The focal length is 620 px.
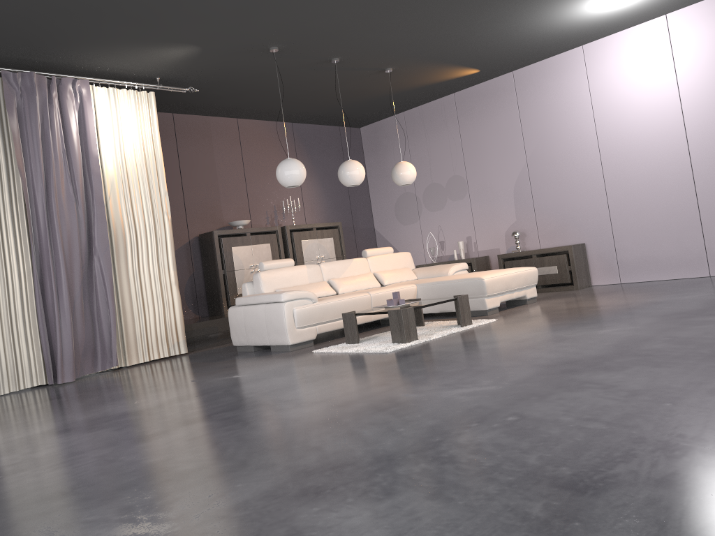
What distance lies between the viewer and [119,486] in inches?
88.3

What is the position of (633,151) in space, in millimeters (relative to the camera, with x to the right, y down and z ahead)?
(3290, -1021, 7368)

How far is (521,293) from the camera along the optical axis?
6591mm

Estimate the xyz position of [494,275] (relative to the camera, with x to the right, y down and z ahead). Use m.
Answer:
(1.39, 0.38, 6.25)

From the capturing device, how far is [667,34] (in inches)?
276

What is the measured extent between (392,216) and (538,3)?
465cm

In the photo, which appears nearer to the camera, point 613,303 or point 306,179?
point 613,303

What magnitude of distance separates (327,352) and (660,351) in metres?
2.62

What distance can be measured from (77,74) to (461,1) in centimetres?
389

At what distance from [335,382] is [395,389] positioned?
576mm

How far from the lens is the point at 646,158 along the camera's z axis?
286 inches

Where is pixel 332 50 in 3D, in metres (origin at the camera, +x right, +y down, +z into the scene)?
(-0.27, -2.01, 6.65)

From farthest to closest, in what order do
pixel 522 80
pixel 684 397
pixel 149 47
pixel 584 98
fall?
pixel 522 80 → pixel 584 98 → pixel 149 47 → pixel 684 397

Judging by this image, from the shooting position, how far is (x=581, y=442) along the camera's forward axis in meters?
2.01

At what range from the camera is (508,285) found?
6391 millimetres

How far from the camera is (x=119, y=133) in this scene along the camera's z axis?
6.36 metres

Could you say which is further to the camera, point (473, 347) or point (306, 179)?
point (306, 179)

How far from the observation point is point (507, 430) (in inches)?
88.5

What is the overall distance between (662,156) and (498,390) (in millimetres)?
5376

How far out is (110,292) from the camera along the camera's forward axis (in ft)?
19.4

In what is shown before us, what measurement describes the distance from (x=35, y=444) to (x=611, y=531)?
9.44 feet

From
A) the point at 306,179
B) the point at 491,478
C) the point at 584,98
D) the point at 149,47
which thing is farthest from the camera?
the point at 306,179

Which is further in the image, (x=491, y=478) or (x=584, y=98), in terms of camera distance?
(x=584, y=98)
